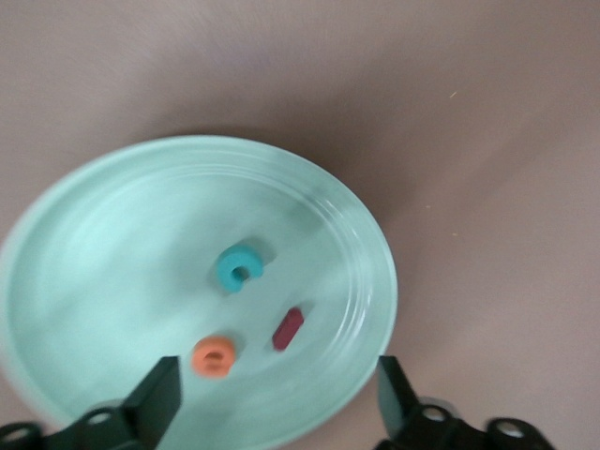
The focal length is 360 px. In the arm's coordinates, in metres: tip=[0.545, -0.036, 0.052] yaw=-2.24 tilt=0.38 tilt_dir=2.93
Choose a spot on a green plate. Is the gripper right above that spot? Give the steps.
Green plate: at (109, 283)
Where the gripper would land: (269, 303)
Gap right in the image ≈ -0.081 m
Gap up in the image ≈ 0.024 m
Image right, in the arm's axes = (cos(yaw), sin(yaw)) = (cos(-2.24), sin(-2.24)) = (-0.620, -0.784)
Image up, in the arm's axes = (-sin(yaw), cos(yaw)) = (0.784, -0.620)
Move = gap right * image right + gap up * image up = -0.081 * (-0.620, -0.784) + 0.024 * (0.784, -0.620) = (0.069, 0.049) m
New position = tip + move = (0.545, -0.036) + (0.069, 0.049) = (0.614, 0.013) m
Length of the move = sqrt(0.069^2 + 0.049^2) = 0.085 m
Lined up (within 0.02 m)? 0.085 >= 0.02, so no
